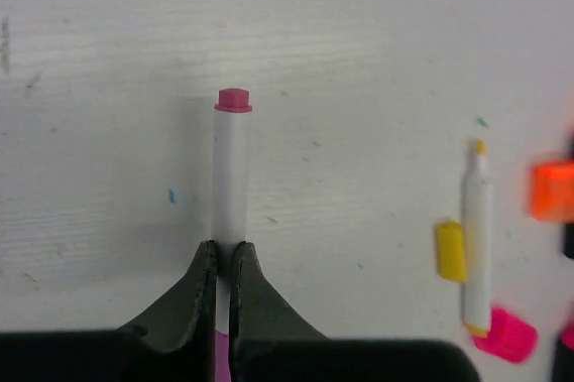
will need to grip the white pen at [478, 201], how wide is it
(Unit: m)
0.015 m

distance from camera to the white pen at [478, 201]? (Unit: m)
0.205 m

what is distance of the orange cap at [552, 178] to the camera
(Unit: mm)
208 mm

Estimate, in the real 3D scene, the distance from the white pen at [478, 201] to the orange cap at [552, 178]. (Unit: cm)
4.3 cm

